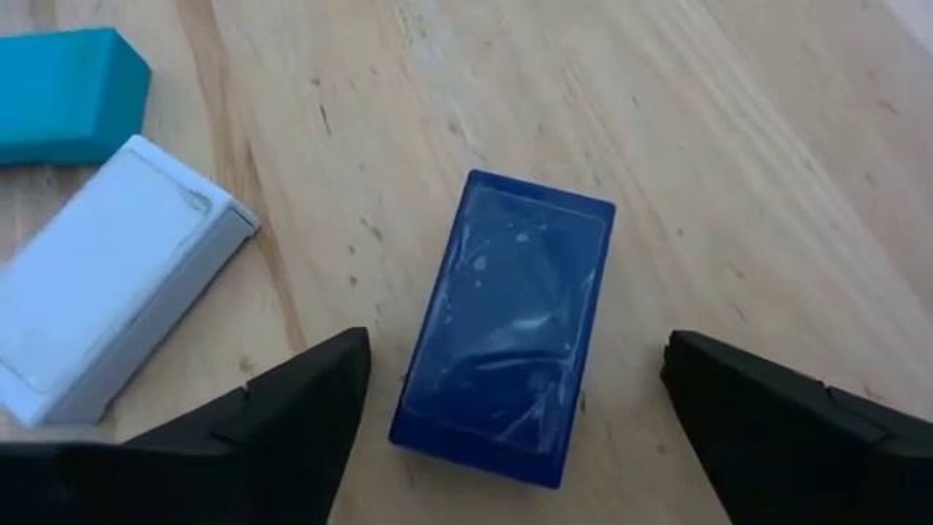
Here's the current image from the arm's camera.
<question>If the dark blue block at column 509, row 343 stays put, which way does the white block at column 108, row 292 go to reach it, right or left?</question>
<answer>Right</answer>
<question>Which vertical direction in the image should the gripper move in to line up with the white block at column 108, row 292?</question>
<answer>Up</answer>
